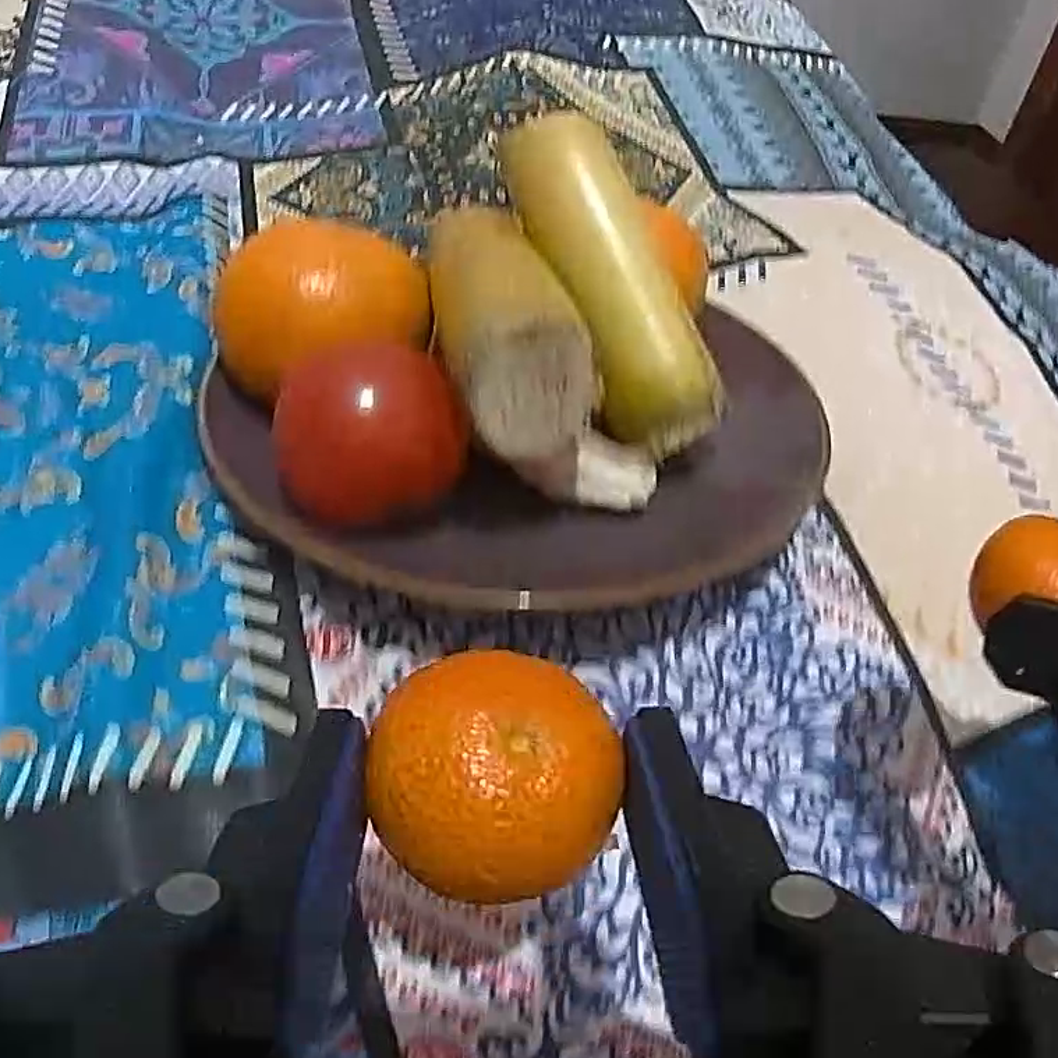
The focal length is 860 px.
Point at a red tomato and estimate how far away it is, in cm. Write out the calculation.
Location: (370, 425)
Edges: (358, 344), (383, 523)
Size in the image = sqrt((383 - 358)^2 + (523 - 344)^2) = 181 px
True size: about 4.4 cm
Distance = focal length * true size / size in the image = 860 * 4.4 / 181 = 20.9 cm
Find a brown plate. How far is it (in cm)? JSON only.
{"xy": [733, 501], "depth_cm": 23.8}
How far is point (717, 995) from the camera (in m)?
0.07
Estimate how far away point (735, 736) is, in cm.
20.9
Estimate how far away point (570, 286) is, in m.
0.25
